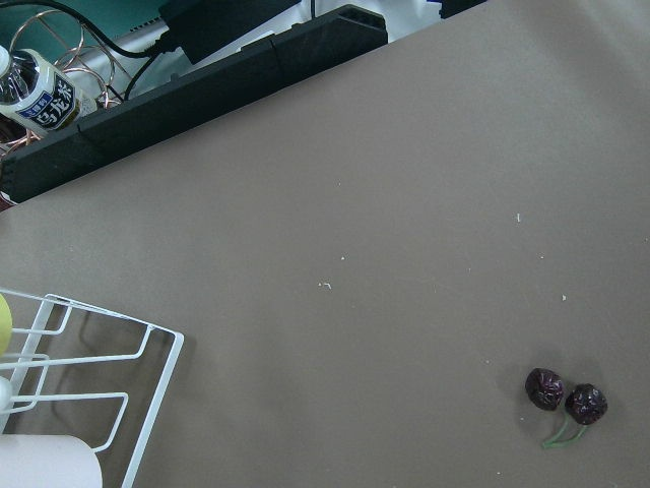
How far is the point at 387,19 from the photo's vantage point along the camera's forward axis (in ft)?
1.889

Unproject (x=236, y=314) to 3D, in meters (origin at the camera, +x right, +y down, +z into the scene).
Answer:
(-0.075, 0.057, 0.394)

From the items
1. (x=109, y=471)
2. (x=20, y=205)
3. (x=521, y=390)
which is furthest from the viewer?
(x=20, y=205)

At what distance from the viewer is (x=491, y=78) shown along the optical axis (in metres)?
0.423

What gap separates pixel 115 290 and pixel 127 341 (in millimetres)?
47

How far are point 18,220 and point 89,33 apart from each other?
21.1 centimetres

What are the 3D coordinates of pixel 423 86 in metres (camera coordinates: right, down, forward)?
(0.089, -0.146, 0.430)

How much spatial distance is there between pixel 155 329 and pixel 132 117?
0.186 metres

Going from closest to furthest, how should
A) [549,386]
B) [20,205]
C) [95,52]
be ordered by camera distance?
[549,386] → [20,205] → [95,52]

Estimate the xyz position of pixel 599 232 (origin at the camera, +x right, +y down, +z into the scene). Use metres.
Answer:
(0.216, -0.011, 0.372)

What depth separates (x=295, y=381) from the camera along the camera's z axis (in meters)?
0.372

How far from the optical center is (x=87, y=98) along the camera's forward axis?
450 millimetres

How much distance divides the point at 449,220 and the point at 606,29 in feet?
0.755

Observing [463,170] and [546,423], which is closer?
[546,423]

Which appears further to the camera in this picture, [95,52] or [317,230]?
[95,52]

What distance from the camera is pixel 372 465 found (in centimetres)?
34.8

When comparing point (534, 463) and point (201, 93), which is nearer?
point (534, 463)

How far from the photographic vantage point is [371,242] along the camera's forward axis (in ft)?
1.297

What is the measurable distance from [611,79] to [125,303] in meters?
0.464

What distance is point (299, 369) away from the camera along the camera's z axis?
14.74 inches

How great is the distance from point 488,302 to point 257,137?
24.9cm

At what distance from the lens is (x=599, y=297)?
359 mm

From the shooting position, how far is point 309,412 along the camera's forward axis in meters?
0.364
